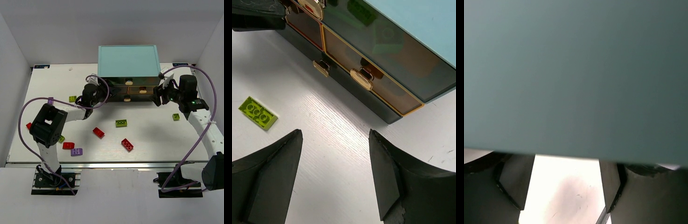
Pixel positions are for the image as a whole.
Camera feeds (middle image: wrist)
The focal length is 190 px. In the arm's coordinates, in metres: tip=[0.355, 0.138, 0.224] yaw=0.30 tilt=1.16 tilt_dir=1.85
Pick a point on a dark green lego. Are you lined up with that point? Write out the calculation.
Dark green lego: pixel (361, 12)
Where the gripper would land if lowered straight down: (335, 151)
Error right in the picture ≈ 0.021 m
Error up in the picture ≈ 0.103 m
Picture right, in the arm's axes = (cos(yaw), sin(yaw)) = (cos(0.30), sin(0.30)) = (0.955, 0.296)
Picture up, in the arm's axes = (-sin(yaw), cos(yaw)) = (-0.296, 0.955)
Move = error right · picture right + error up · picture up = 0.021 · (0.955, 0.296) + 0.103 · (-0.296, 0.955) = (-0.010, 0.105) m
New position = tip + move = (0.355, 0.138) + (-0.010, 0.105) = (0.345, 0.243) m
Distance to move = √((-0.010)² + 0.105²) = 0.105 m
Lined up (within 0.02 m)? 0.105 ≥ 0.02, so no
